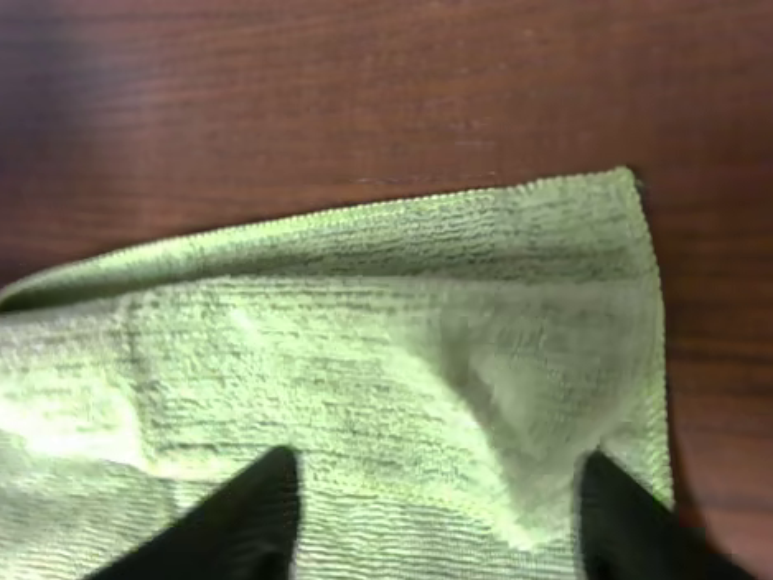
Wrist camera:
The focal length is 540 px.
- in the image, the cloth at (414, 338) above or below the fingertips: above
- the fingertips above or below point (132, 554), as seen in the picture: above
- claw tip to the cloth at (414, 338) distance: 40 mm
